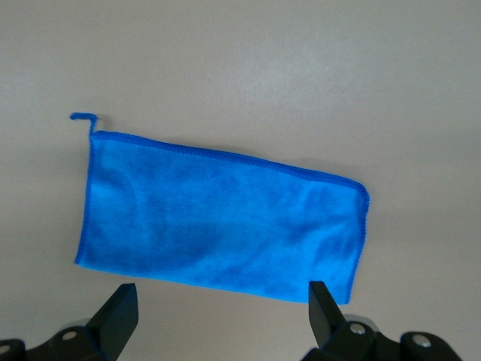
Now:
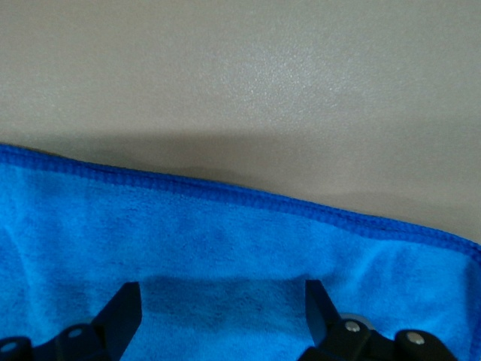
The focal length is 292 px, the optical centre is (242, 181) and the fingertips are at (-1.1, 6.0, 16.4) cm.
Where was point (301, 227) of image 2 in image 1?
[272, 175]
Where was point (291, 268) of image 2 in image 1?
[268, 195]
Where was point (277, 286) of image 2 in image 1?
[261, 205]
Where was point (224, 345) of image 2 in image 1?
[234, 238]
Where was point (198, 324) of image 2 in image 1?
[221, 226]
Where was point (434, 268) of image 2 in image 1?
[340, 196]
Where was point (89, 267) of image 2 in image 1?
[167, 195]
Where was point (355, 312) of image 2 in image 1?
[301, 220]
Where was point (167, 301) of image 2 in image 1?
[205, 214]
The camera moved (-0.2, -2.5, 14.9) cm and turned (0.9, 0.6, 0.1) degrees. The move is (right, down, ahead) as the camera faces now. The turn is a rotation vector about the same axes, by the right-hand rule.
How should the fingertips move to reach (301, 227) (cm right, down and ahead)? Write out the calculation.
Same point in image 1: (272, 175)
Lens distortion: small
Without the rotation = (272, 175) rotated by (-0.9, -0.6, -0.1) degrees = (269, 180)
Shift in y = 180 - 227 = -47 px
Pixels from centre = 180 - 181 = -1 px
Depth = (focal length · move down - pixels from centre · move ahead) / shift = (292 · (-2.5) - (-1) · 14.9) / (-47) = (-730 - (-14.9)) / (-47) = -715.1 / (-47) = 15.2 cm
Right of the camera = (x - centre x) · depth / focal length = (301 - 242) · 15.2 / 292 = 3.1 cm
Down from the camera = (y - centre y) · depth / focal length = (227 - 181) · 15.2 / 292 = 2.4 cm
Offset = (right, down, depth) - fingertips = (3.1, 2.4, 15.2) - (-1.1, 6.0, 16.4) = (4.2, -3.6, -1.2) cm
If I closed now, would that point be between the fingertips? no
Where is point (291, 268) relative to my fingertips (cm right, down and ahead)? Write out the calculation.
Same point in image 1: (268, 195)
Lens distortion: small
Without the rotation = (268, 195) rotated by (-0.9, -0.6, -0.1) degrees = (265, 200)
Shift in y = 200 - 268 = -68 px
Pixels from centre = 200 - 181 = 19 px
Depth = (focal length · move down - pixels from centre · move ahead) / shift = (292 · (-2.5) - 19 · 14.9) / (-68) = (-730 - 283.1) / (-68) = -1013.1 / (-68) = 14.9 cm
Right of the camera = (x - centre x) · depth / focal length = (291 - 242) · 14.9 / 292 = 2.5 cm
Down from the camera = (y - centre y) · depth / focal length = (268 - 181) · 14.9 / 292 = 4.4 cm
Offset = (right, down, depth) - fingertips = (2.5, 4.4, 14.9) - (-1.1, 6.0, 16.4) = (3.6, -1.6, -1.5) cm
If I closed now, would that point be between the fingertips? maybe
